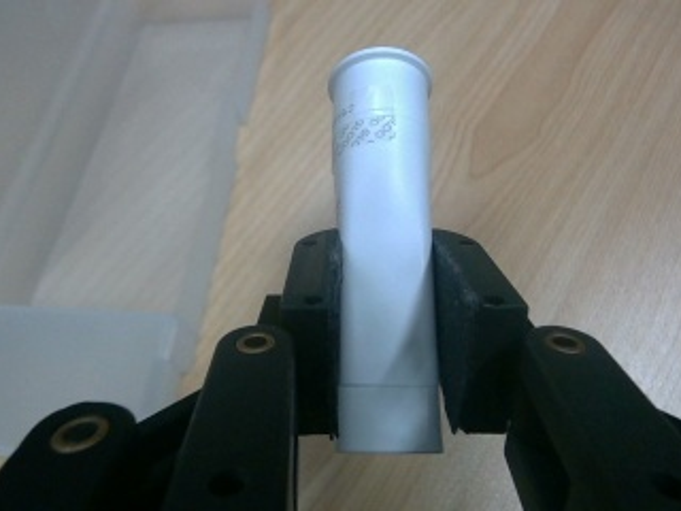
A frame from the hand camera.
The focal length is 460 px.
[request] What depth does the camera see the white plastic squeeze tube seen at (x=379, y=213) at?
A) 6.6 centimeters
B) 10.0 centimeters
[reply] B)
[request] What's the distance between the surface at (x=69, y=233) and the white plastic squeeze tube seen at (x=379, y=213)?
A) 14.4 centimeters
B) 10.3 centimeters
[reply] A)
[request] How far apart, point to point, are the surface at (x=571, y=235) and the surface at (x=441, y=488)?
A) 24.7 centimeters
B) 15.3 centimeters
C) 9.5 centimeters
D) 39.8 centimeters
[reply] C)
[request] The surface at (x=352, y=380) and the surface at (x=9, y=392): distance?
A) 11.9 centimeters
B) 47.4 centimeters
C) 23.7 centimeters
[reply] A)
[request] How far is the surface at (x=352, y=380) from me, looking through this camera?
A) 15.7 centimeters
B) 9.1 centimeters
C) 27.1 centimeters
D) 5.3 centimeters
[reply] B)
